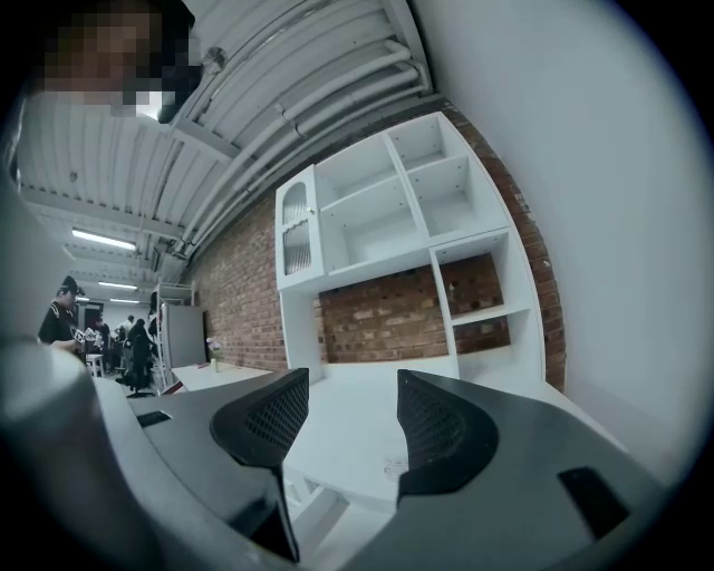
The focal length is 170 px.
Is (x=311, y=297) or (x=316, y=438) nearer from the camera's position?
(x=316, y=438)

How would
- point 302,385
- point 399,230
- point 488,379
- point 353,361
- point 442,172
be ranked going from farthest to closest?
point 353,361
point 399,230
point 442,172
point 488,379
point 302,385

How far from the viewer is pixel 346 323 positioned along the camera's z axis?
950 millimetres

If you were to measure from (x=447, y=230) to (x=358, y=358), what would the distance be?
31.60 inches

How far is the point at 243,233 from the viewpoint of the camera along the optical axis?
1.542 metres

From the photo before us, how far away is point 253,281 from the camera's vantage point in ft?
4.471

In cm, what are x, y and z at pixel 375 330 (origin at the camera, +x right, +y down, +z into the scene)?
(10.2, 23.5, 87.4)

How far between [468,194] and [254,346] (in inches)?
70.71

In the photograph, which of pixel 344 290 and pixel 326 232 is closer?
pixel 326 232

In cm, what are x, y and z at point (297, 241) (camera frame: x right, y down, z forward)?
(-28.0, -21.4, 76.4)

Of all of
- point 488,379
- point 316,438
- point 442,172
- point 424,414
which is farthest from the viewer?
point 442,172

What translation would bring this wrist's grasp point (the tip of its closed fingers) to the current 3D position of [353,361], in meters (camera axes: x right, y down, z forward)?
(-0.011, 0.375, 0.800)

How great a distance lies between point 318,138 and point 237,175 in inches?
37.85

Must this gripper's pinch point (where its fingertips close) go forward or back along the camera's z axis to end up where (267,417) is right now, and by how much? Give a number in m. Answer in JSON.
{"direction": "back", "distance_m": 0.051}

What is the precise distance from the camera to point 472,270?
0.702 m

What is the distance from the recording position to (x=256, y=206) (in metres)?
1.513

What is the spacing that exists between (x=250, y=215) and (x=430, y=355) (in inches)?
78.21

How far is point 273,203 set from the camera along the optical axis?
1378mm

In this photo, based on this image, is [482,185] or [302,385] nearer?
[302,385]

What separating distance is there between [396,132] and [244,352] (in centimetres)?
196.3

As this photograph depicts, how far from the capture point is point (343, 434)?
36.6cm

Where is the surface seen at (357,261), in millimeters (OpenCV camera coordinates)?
(7, -132, 883)

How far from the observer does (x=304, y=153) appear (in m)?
1.255

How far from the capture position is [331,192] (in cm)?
90.7

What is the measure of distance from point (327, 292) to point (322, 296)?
1.52 inches

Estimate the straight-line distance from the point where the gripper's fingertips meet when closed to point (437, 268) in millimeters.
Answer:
492

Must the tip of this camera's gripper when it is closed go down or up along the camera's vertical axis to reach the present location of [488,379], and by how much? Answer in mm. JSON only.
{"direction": "down", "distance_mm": 274}
